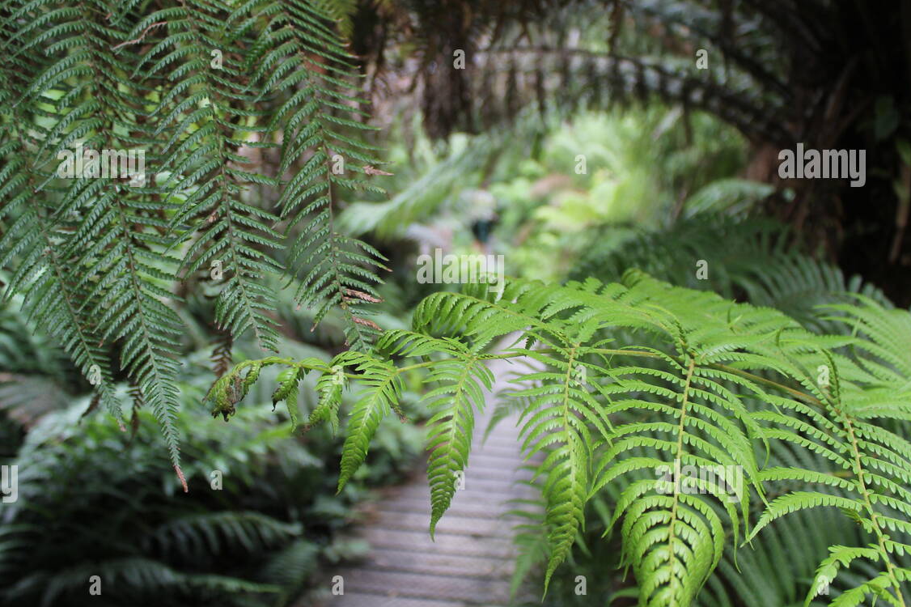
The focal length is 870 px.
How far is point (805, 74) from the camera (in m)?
3.318
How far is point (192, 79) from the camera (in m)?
1.815
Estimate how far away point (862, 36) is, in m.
3.055
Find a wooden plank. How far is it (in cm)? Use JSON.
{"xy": [427, 585], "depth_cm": 454.3}
